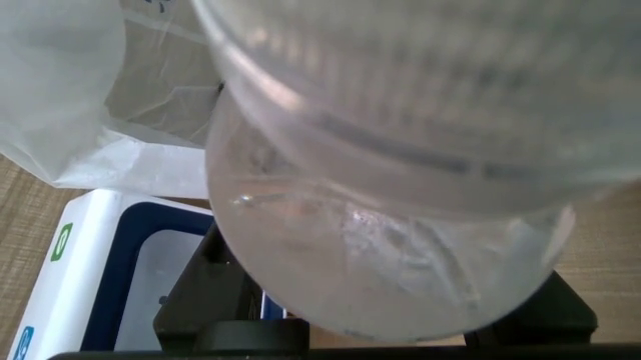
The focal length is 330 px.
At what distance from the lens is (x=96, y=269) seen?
0.162 m

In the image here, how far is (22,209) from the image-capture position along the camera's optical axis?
18.1cm

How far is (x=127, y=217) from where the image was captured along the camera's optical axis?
0.178 metres

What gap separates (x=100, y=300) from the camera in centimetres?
16.0

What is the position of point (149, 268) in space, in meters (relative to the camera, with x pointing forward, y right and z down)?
(0.186, -0.097, 0.051)

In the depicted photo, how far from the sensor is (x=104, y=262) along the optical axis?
0.165 meters

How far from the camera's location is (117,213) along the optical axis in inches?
6.83

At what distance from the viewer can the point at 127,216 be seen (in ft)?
0.583

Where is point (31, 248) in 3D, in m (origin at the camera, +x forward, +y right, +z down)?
(0.179, -0.159, 0.039)

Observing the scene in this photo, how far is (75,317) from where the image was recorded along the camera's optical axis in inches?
5.92

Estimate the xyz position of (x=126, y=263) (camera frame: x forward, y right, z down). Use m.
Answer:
(0.175, -0.104, 0.046)

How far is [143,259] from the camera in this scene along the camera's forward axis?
18.4 cm

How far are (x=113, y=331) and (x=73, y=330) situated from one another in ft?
0.061

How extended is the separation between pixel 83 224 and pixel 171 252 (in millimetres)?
49
